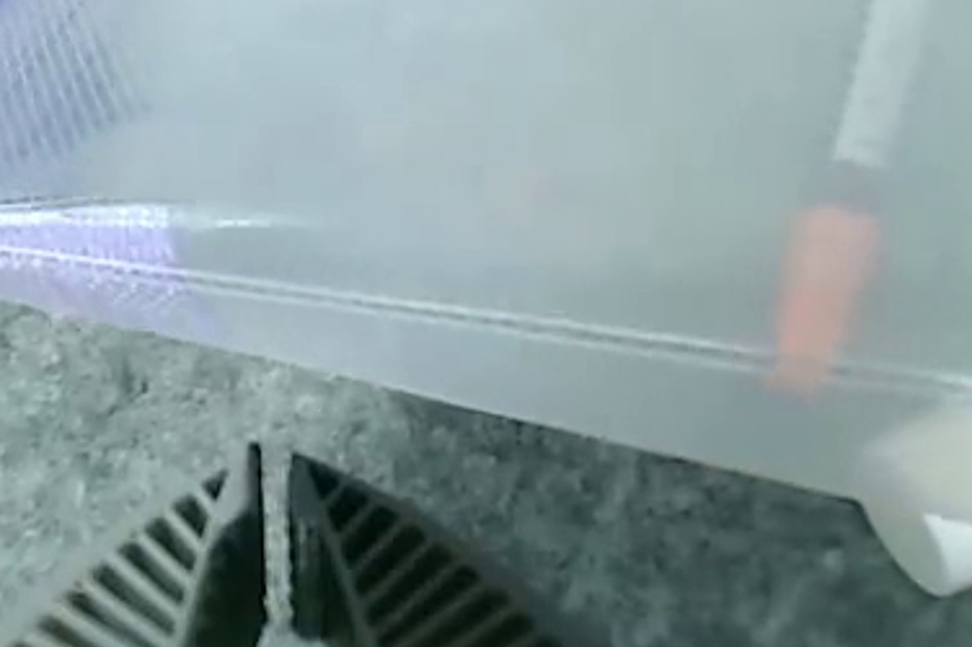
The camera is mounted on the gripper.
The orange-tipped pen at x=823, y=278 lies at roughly 16.0 cm from the camera.
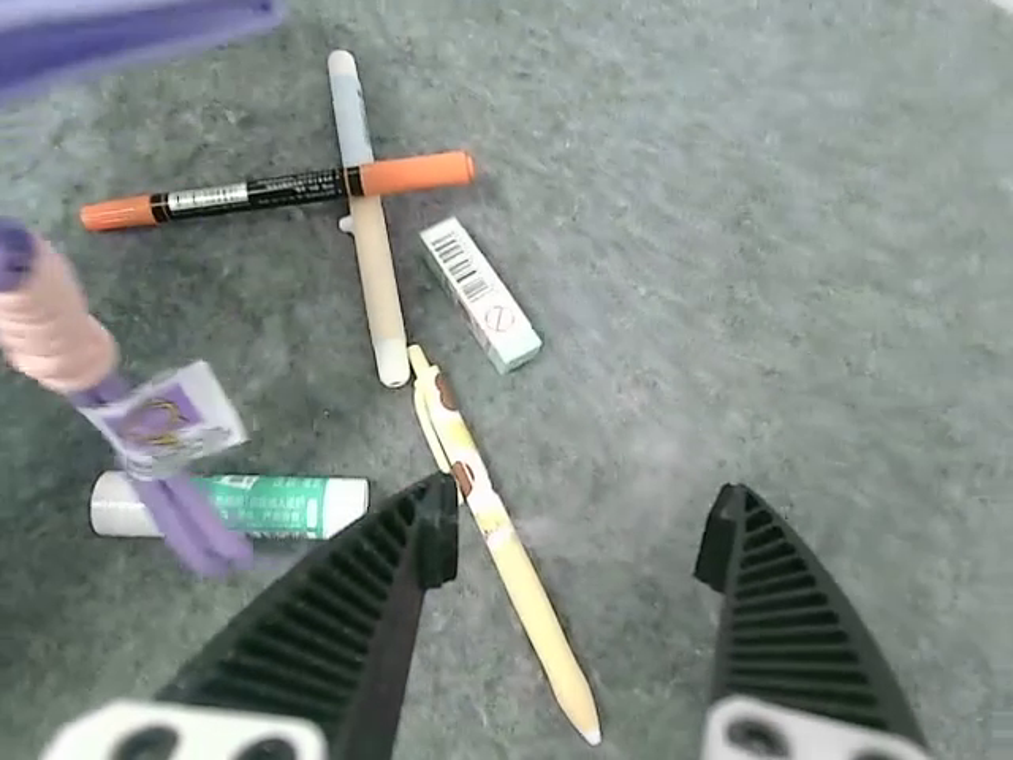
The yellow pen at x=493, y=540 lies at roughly 23.8 cm from the camera.
